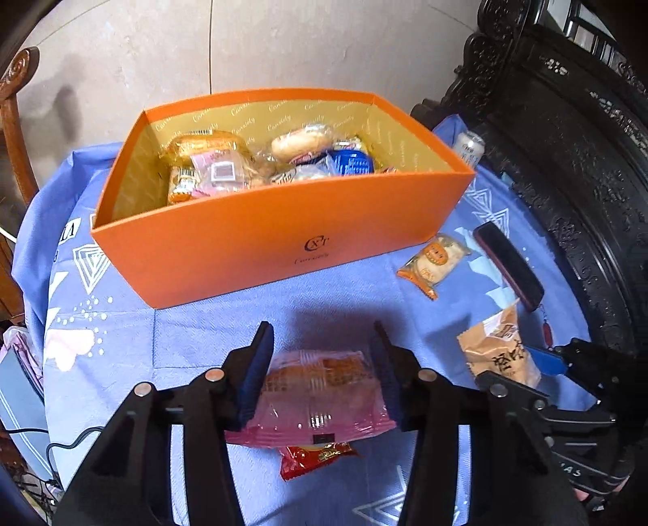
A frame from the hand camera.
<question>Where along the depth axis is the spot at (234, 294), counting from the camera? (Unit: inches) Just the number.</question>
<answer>8.9</answer>
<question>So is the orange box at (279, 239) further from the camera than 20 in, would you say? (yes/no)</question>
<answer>no</answer>
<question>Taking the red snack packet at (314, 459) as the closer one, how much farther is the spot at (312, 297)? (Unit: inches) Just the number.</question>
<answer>3.9</answer>
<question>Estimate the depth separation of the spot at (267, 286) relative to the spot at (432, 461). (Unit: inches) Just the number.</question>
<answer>7.7</answer>
